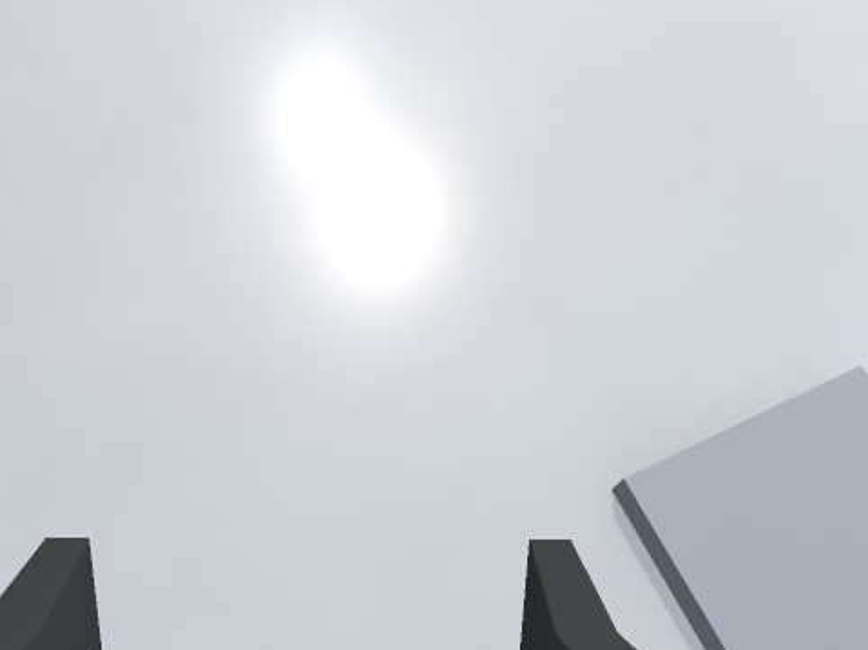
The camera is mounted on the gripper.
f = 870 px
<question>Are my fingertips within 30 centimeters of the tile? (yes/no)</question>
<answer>yes</answer>
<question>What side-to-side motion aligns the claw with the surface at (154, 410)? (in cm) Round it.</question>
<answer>With respect to the gripper tips, the lateral displacement of the surface at (154, 410) is 5 centimeters to the left.</answer>
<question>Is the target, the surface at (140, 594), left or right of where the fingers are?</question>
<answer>In the photo, the surface at (140, 594) is found to the left of the gripper.</answer>
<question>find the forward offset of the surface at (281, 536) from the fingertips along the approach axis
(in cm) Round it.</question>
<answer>For the fingertips to be even with the surface at (281, 536), the arm must advance 6 centimeters.</answer>
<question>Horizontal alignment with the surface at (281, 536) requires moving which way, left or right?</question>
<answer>Relative to the gripper, the surface at (281, 536) is on the left.</answer>
